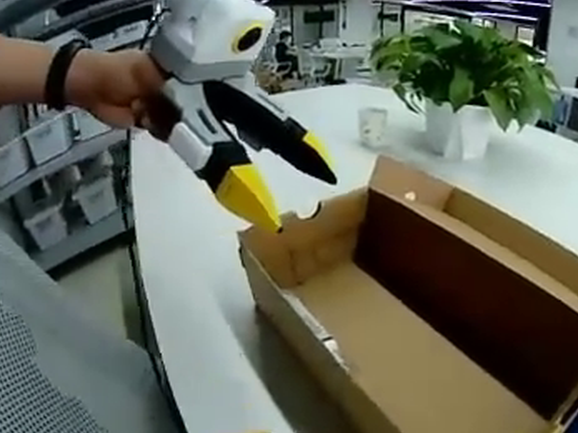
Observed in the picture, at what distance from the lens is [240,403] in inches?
10.18

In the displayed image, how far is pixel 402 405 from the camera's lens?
9.01 inches

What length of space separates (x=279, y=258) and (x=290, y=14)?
261.35 inches

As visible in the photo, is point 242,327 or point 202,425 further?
point 242,327

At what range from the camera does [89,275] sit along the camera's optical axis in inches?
77.41

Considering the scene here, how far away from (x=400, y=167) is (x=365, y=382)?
24.9 centimetres

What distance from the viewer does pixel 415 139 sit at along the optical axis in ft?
2.684

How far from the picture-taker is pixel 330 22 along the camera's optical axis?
5.932 m

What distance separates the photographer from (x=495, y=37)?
524 millimetres

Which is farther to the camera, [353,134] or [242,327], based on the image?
[353,134]

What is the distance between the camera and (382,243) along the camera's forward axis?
0.365 metres

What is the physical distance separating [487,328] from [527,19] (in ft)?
21.081

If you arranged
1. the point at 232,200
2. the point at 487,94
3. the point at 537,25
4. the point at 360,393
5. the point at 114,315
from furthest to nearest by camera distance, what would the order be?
the point at 537,25 → the point at 114,315 → the point at 487,94 → the point at 232,200 → the point at 360,393

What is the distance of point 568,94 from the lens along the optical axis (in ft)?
8.065

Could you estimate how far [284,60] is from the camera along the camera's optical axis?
555.8 centimetres

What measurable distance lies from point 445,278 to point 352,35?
6720 mm

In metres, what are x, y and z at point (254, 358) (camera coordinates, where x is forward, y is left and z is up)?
(0.300, 0.036, -0.126)

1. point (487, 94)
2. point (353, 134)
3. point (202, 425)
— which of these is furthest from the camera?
point (353, 134)

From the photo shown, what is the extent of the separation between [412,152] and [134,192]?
618 millimetres

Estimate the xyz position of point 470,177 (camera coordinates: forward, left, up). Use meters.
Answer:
(0.592, -0.332, 0.083)

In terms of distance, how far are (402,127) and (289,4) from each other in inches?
238.53

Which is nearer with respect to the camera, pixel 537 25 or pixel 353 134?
pixel 353 134

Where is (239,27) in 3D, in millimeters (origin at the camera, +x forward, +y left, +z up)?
(218, 43, 130)
